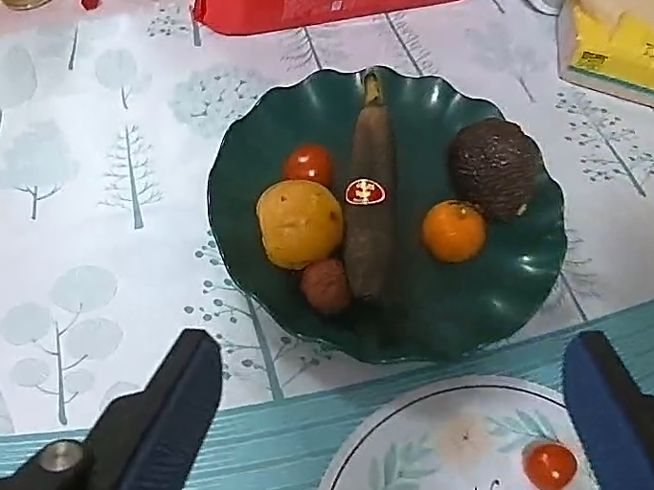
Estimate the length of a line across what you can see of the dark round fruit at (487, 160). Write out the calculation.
True size ≈ 6.5 cm
Opposite edges: (455, 135), (532, 195)
Size in the image = √((532 − 455)² + (195 − 135)²) = 98 px
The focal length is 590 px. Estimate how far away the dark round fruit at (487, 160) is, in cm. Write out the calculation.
Depth = focal length × true size / size in the image = 590 × 6.5 / 98 = 39.1 cm
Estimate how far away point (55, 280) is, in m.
0.334
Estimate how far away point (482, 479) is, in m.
0.304
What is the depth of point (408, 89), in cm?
46.4
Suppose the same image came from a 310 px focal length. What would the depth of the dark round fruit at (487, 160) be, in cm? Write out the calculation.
Depth = focal length × true size / size in the image = 310 × 6.5 / 98 = 20.6 cm
